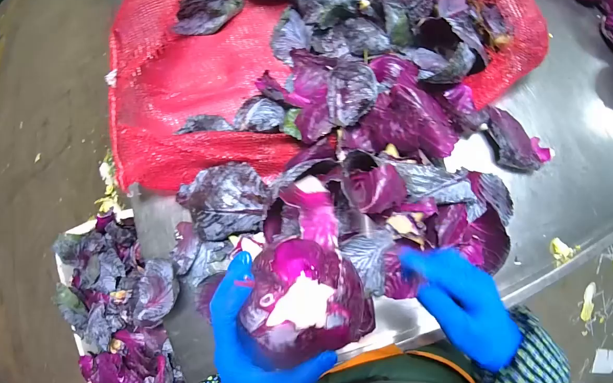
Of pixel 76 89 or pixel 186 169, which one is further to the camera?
pixel 76 89

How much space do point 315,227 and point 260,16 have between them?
49.1 cm

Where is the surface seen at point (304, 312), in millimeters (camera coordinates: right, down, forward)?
(-1, 81, 203)

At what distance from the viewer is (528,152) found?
17.28 inches

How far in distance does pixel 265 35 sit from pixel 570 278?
5.321 feet

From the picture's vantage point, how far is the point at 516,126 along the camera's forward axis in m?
0.44

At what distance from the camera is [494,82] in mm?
451

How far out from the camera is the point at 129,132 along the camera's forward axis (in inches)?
16.94

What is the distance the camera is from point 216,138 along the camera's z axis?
464mm

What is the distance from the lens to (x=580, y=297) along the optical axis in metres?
1.14

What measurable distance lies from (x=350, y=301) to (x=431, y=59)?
1.471ft

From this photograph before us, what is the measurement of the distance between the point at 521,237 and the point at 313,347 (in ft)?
1.48

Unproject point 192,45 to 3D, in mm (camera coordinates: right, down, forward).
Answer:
(-221, -300, 569)

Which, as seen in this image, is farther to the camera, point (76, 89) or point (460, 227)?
point (76, 89)

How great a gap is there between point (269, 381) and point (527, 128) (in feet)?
1.93

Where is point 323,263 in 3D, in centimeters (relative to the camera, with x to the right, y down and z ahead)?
(1.2, 5.2, 22.7)

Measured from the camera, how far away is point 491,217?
0.42 m

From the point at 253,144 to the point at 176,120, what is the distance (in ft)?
0.62

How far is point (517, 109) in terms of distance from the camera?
50.4 cm

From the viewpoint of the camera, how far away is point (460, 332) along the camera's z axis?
21.8 centimetres
